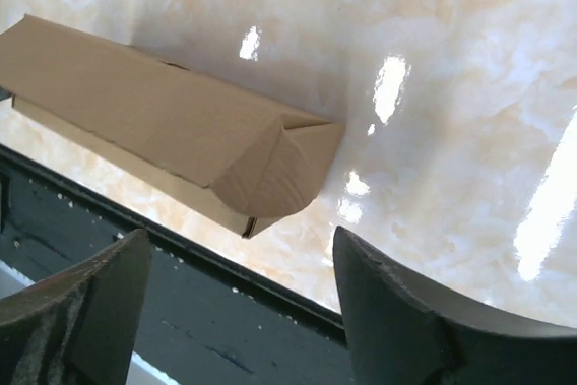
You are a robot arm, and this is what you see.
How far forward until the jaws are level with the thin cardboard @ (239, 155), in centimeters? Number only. 2.3
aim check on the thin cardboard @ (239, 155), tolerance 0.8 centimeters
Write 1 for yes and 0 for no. 0
